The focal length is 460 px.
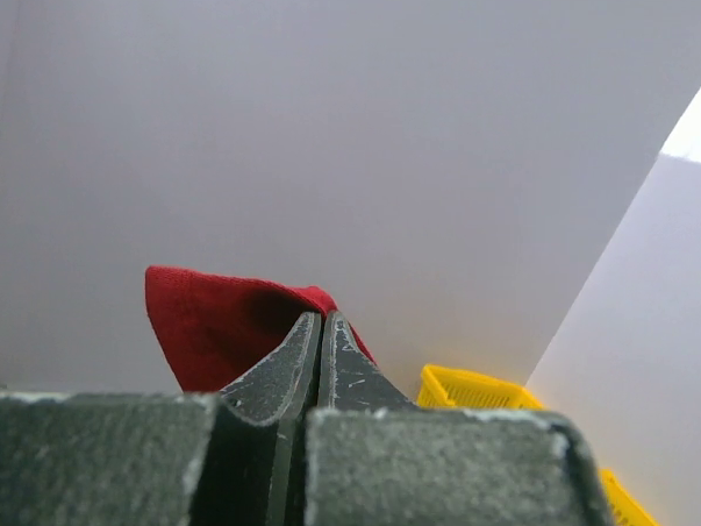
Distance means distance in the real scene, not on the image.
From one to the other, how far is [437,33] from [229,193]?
1.508ft

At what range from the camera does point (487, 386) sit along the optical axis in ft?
3.653

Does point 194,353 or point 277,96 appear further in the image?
point 277,96

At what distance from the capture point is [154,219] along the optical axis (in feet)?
2.590

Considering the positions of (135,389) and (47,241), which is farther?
(135,389)

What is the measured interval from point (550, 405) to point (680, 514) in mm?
327

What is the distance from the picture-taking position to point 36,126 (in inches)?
26.89

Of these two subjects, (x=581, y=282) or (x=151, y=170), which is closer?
(x=151, y=170)

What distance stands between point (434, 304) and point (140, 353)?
0.622 meters

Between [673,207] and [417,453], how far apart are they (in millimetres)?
1138

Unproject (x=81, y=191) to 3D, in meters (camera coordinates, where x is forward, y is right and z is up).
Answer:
(0.738, -0.442, 0.118)

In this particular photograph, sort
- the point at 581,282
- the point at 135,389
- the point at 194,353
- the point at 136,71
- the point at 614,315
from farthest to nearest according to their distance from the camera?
the point at 581,282 → the point at 614,315 → the point at 135,389 → the point at 136,71 → the point at 194,353

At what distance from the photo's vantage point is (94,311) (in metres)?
0.826

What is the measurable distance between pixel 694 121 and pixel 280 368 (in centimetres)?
117.7

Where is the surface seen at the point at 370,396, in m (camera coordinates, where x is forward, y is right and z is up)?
(0.079, 0.003, -0.023)

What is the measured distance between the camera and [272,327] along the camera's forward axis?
0.159 metres

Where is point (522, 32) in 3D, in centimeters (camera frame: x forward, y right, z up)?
(82.7, 31.4, 42.0)

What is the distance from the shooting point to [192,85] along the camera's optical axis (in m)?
0.721

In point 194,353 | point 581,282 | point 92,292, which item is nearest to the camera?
point 194,353

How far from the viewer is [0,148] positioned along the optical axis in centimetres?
68.0

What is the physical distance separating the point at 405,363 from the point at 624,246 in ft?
1.845

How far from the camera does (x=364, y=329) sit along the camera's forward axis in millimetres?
1002

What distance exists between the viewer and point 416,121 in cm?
84.3
